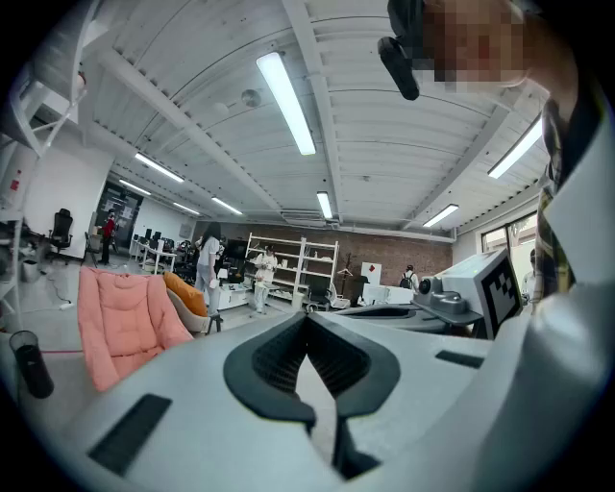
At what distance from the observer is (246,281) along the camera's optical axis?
4.616 metres

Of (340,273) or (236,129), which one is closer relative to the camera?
(236,129)

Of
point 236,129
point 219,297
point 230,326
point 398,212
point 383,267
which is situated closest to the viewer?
point 236,129

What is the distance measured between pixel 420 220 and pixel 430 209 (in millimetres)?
439

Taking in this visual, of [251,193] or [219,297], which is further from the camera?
[251,193]

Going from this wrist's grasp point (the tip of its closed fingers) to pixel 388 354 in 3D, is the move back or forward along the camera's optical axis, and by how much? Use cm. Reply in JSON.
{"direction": "back", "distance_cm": 6.5}

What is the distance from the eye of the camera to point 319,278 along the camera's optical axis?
4094mm

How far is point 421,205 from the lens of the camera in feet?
8.893

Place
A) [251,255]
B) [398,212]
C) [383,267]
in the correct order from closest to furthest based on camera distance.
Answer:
[398,212], [383,267], [251,255]

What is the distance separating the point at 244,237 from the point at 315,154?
13.864 feet

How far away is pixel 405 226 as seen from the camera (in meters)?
3.768

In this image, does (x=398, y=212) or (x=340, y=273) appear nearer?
(x=398, y=212)

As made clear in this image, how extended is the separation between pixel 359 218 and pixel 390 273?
194.8 cm

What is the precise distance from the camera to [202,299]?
0.884 metres

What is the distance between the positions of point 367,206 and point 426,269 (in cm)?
286.0

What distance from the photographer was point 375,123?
1335 millimetres

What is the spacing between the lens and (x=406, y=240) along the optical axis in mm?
4151

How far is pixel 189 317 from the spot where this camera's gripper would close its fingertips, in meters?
1.182

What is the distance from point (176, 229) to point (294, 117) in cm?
606.4

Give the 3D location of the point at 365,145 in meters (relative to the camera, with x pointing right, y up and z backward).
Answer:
(0.838, 1.367, -1.714)

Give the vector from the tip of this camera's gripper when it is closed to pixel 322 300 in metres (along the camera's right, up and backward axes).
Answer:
(0.421, -1.391, -3.409)

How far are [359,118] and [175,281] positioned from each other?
2412 mm

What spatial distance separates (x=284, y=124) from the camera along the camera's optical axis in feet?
5.224

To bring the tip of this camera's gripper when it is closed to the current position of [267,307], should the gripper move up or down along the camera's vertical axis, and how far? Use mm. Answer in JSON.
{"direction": "down", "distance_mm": 1536}

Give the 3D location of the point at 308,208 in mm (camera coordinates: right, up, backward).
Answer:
(105, 1071, -4302)

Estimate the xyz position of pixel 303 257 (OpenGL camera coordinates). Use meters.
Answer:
(-0.068, -0.406, -4.287)

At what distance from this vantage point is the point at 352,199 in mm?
3302
